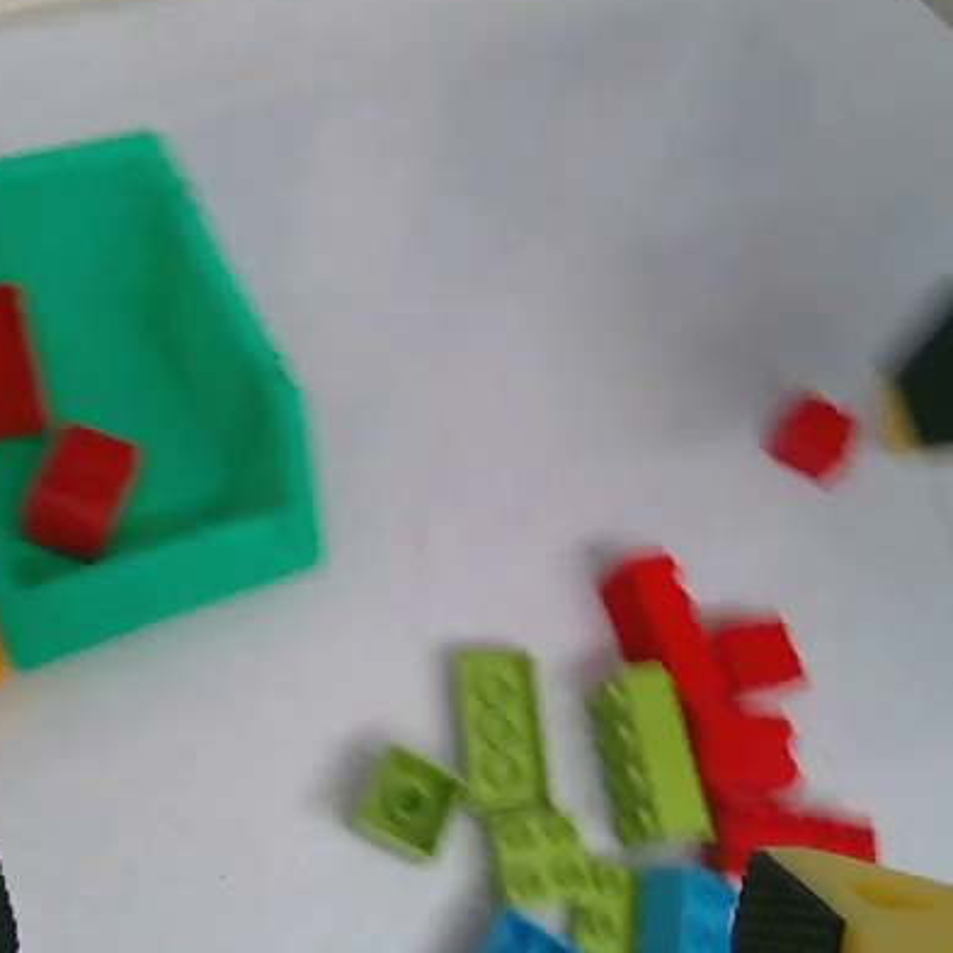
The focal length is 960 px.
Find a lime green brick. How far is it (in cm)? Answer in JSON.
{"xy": [646, 745], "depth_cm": 35.4}
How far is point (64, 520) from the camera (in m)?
0.364
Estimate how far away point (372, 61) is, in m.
0.536
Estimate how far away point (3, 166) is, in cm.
35.7
